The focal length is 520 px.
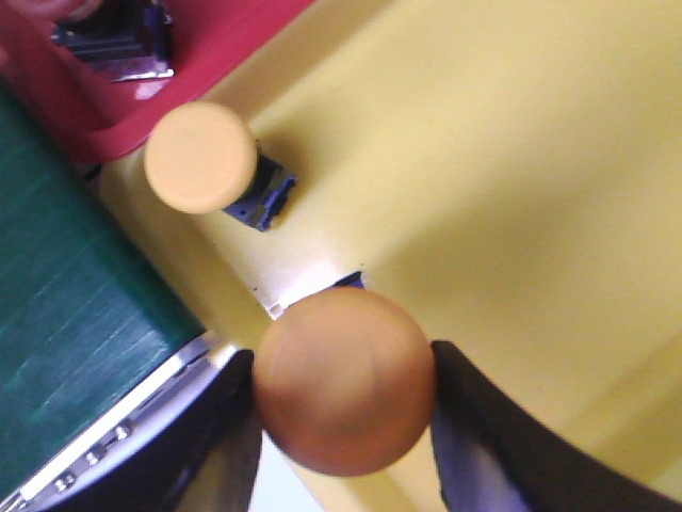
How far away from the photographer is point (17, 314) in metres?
0.172

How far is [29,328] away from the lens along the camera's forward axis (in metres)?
0.172

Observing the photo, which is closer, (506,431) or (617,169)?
(506,431)

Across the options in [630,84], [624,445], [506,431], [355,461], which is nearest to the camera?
[506,431]

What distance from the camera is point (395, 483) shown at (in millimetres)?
226

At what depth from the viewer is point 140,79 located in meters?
0.247

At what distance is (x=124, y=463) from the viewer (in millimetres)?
74

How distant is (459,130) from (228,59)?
0.108 metres

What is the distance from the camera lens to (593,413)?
8.85 inches

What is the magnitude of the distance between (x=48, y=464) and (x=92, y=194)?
9.1 centimetres

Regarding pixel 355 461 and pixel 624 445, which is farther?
pixel 624 445

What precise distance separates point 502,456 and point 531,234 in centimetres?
17.7

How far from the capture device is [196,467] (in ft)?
0.234

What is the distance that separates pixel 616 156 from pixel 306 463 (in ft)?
0.670

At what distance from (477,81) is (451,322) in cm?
11.2

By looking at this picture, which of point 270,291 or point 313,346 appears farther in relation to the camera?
point 270,291

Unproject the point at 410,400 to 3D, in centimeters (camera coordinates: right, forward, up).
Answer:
(1.3, 10.0, -3.0)

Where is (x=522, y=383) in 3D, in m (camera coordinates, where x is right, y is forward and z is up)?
(0.078, 0.229, -0.060)

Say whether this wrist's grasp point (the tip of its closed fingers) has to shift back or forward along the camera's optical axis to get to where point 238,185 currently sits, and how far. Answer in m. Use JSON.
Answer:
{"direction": "forward", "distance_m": 0.052}

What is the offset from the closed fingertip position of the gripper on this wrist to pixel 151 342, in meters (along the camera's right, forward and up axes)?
(-0.063, 0.053, 0.000)

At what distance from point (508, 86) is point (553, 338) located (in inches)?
4.55

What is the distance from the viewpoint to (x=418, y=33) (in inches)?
9.78

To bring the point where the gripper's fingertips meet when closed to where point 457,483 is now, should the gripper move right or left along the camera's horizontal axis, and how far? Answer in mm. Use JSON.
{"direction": "right", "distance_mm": 19}

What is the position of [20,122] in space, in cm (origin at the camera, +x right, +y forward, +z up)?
(-11.6, 18.9, 4.4)

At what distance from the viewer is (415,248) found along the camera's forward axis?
0.237 metres

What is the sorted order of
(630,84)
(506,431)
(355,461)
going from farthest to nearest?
(630,84), (355,461), (506,431)

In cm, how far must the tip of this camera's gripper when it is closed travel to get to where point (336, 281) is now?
12.2
